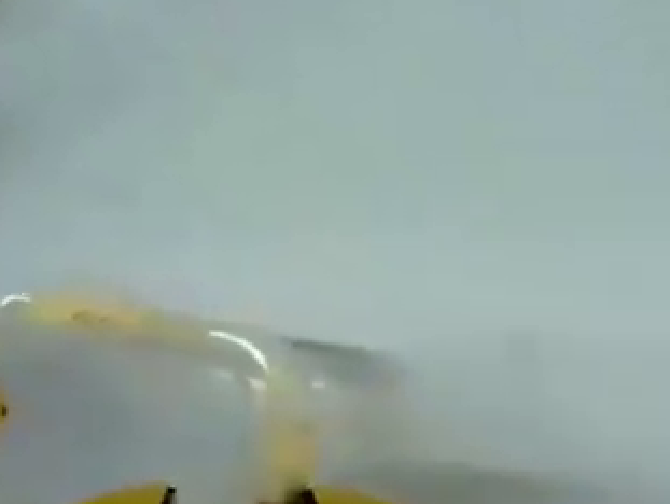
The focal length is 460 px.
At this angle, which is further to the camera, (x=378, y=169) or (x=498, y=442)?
(x=378, y=169)

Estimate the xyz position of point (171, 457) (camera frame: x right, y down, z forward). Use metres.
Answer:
(-0.074, 0.097, 0.189)

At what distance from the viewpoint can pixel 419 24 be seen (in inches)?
8.39

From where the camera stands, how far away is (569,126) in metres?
0.174

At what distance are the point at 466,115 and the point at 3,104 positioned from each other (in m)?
0.482

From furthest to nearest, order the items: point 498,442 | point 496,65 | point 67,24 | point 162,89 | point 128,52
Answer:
1. point 67,24
2. point 128,52
3. point 162,89
4. point 496,65
5. point 498,442

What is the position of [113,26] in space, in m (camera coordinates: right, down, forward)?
(-0.182, -0.202, 0.330)

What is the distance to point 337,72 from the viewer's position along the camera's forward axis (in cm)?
22.5

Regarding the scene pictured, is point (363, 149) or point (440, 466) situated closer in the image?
point (440, 466)

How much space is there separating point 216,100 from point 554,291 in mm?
205

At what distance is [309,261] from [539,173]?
108 mm

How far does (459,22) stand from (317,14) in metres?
0.084

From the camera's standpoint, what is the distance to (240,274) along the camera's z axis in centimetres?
21.6

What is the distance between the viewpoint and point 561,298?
161 mm

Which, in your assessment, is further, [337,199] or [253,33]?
[253,33]

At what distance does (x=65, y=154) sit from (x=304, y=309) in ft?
0.800

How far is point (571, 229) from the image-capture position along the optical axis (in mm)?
165

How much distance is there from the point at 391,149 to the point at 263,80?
0.293 feet

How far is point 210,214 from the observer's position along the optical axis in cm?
23.2

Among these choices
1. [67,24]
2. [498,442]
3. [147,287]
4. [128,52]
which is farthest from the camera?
[67,24]

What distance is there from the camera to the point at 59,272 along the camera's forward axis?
27.2 cm

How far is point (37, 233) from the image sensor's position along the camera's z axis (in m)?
0.296

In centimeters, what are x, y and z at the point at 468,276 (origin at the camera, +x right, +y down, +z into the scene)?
(5.4, 0.9, 17.7)
